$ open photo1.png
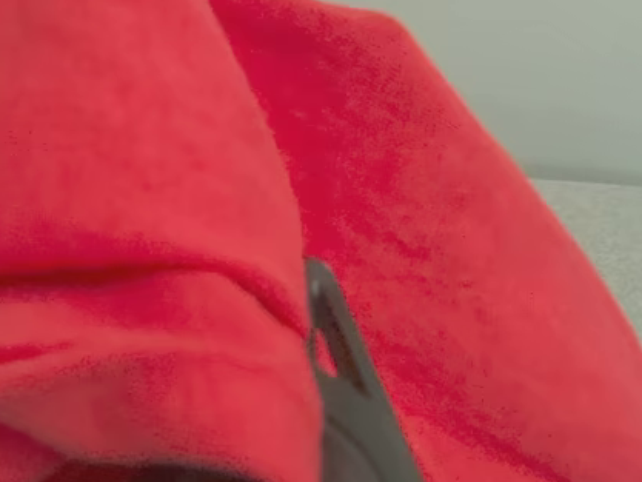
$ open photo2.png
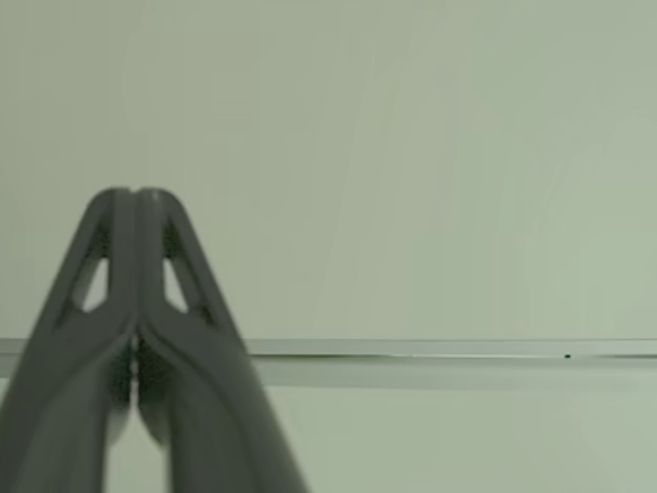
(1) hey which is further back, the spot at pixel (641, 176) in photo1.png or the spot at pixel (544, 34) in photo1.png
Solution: spot at pixel (641, 176) in photo1.png
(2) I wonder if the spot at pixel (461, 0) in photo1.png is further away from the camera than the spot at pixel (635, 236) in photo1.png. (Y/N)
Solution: Y.
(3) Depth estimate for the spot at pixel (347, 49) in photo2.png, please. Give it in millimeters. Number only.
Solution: 687
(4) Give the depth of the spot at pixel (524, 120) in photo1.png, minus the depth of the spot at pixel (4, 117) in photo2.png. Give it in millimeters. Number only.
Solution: 124
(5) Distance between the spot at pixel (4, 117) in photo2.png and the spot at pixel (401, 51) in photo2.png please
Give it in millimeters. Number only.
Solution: 367
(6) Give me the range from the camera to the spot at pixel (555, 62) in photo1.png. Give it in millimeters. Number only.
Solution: 742
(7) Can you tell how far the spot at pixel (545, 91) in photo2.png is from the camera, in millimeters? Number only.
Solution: 737
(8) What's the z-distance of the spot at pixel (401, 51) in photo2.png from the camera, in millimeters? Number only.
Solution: 694
